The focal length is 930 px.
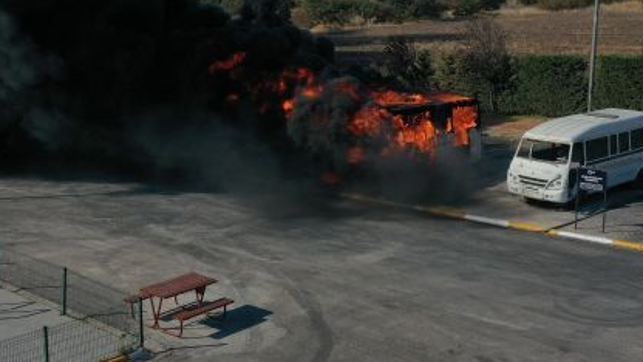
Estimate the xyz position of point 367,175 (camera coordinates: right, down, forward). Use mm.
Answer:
(1086, -133, 22456)

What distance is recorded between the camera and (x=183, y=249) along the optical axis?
717 inches

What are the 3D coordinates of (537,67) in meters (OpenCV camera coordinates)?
(7.72, -4.09, 33.83)

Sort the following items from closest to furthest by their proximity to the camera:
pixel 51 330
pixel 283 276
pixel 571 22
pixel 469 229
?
pixel 51 330 → pixel 283 276 → pixel 469 229 → pixel 571 22

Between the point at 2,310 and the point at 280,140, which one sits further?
the point at 280,140

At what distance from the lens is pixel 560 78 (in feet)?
110

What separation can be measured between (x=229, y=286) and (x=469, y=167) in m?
9.47

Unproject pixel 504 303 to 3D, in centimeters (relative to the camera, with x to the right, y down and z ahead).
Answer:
(299, 201, 1546)

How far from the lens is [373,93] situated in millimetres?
22610

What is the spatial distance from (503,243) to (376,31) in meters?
42.6

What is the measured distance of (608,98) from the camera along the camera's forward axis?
32684mm

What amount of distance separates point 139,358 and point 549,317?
643 centimetres

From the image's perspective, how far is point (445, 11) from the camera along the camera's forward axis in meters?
68.1

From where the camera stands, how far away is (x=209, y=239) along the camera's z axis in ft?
62.3

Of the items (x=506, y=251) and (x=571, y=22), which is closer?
(x=506, y=251)

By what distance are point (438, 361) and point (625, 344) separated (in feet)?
9.58

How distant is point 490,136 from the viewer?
30746 millimetres

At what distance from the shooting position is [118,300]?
15188mm

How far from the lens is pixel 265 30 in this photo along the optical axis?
78.9 feet

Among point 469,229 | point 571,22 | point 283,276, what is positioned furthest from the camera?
point 571,22

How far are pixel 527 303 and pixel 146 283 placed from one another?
647 centimetres

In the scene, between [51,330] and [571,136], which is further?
[571,136]

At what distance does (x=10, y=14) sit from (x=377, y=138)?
9.71 m
